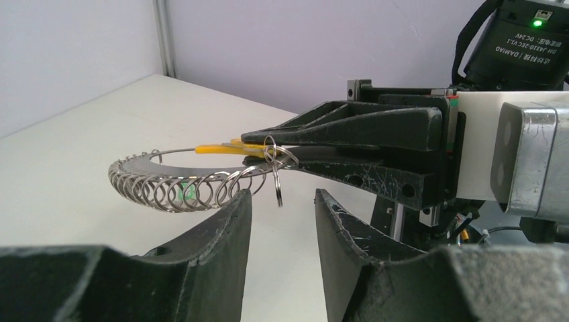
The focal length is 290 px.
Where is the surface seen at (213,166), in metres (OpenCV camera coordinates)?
(-0.141, 0.007, 0.554)

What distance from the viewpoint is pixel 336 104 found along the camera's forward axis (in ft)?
0.720

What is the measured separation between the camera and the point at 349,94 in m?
0.227

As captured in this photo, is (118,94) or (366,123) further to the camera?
(118,94)

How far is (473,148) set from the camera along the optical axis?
0.149 metres

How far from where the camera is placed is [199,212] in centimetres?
46.2

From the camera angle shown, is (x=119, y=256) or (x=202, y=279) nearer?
(x=119, y=256)

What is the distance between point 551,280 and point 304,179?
523 millimetres

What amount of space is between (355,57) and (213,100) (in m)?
0.375

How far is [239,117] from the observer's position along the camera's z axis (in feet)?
2.334

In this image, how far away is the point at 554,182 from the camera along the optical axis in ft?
0.338

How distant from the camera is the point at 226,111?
724mm

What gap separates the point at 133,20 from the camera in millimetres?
738

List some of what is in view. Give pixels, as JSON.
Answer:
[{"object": "keyring", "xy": [176, 191]}]

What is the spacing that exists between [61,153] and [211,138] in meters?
0.277

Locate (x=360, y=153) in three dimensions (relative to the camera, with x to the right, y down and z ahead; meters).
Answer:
(0.046, -0.006, 0.179)

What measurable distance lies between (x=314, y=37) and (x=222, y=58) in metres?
0.278

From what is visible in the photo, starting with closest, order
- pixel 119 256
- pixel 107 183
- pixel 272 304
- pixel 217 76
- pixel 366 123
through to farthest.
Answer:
pixel 119 256
pixel 366 123
pixel 272 304
pixel 107 183
pixel 217 76
